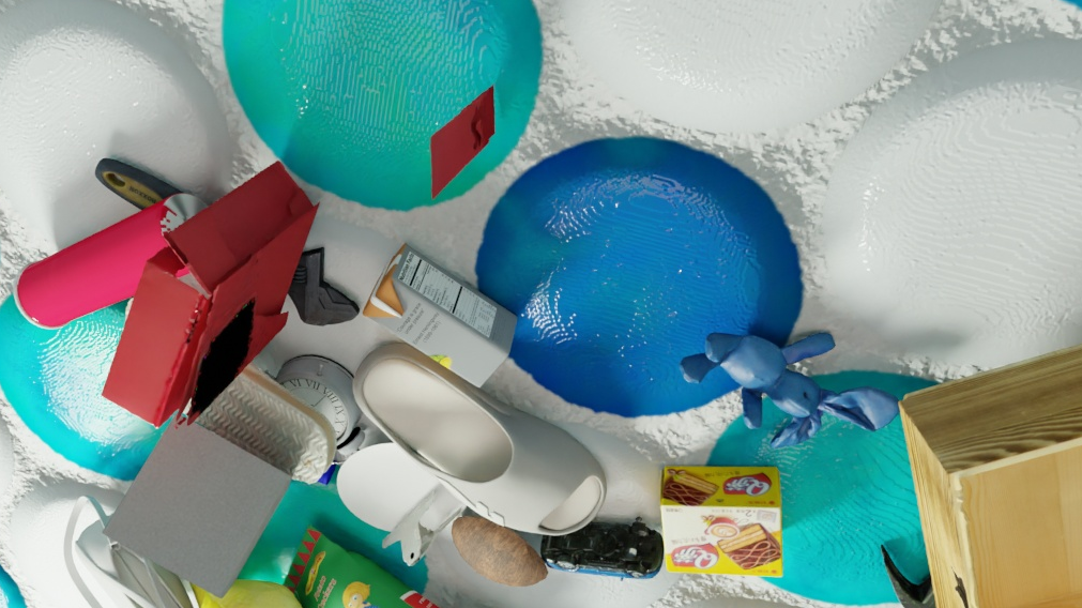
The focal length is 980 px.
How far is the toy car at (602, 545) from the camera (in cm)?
96.3
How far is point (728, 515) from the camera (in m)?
0.87
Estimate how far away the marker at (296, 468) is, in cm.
102.4
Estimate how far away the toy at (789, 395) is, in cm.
82.1
